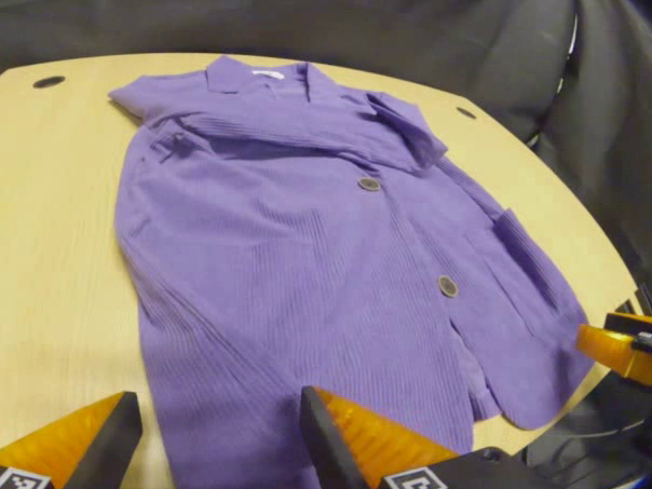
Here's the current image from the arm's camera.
Query: The purple button-up garment at (311, 257) and the surface at (472, 145): which is further from the camera?
Result: surface at (472, 145)
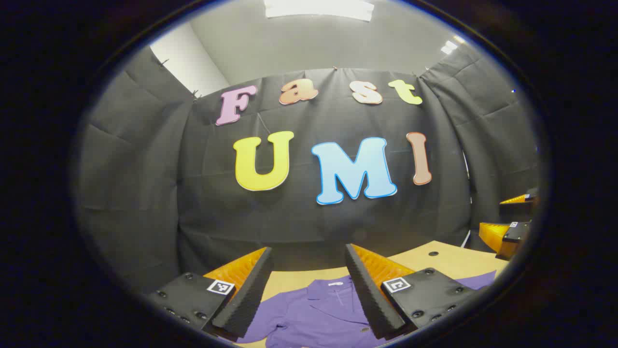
Query: The surface at (238, 194) and the surface at (212, 79): which is further from the camera?
Result: surface at (212, 79)
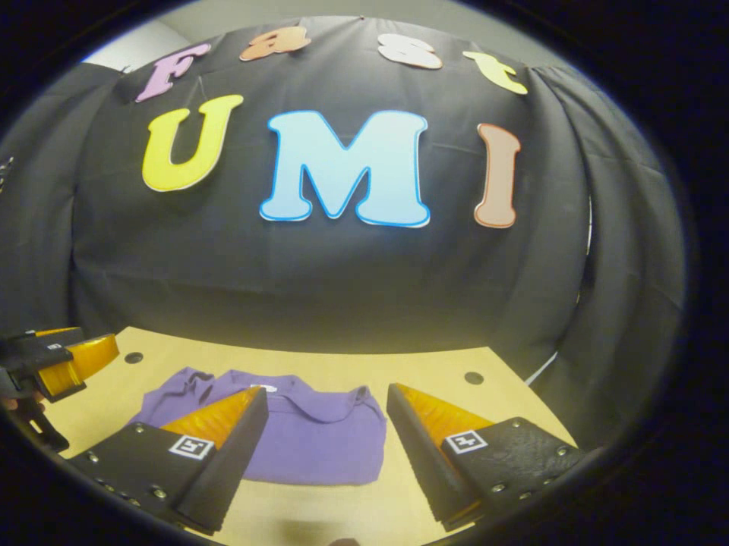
Query: The garment at (309, 436) and the surface at (401, 142): which is further from the camera?
Result: surface at (401, 142)
